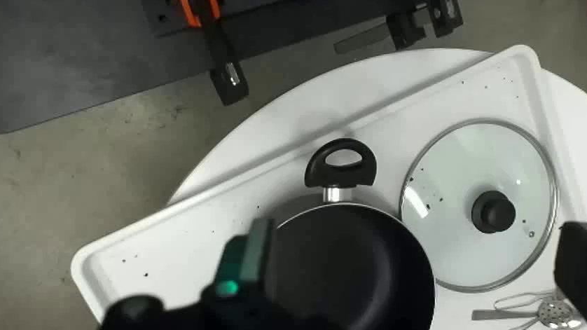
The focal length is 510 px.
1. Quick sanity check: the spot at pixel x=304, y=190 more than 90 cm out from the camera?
no
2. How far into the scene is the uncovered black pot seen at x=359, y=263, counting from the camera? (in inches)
The uncovered black pot seen at x=359, y=263 sits about 27.4 in away.
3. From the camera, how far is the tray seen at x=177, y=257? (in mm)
That's 661 mm.
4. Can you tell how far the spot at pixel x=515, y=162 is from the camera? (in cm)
Estimated at 71.6 cm.
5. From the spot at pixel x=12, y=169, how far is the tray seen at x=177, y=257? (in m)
Somewhere around 0.882 m.
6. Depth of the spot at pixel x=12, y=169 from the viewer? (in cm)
I'd say 133.5 cm.
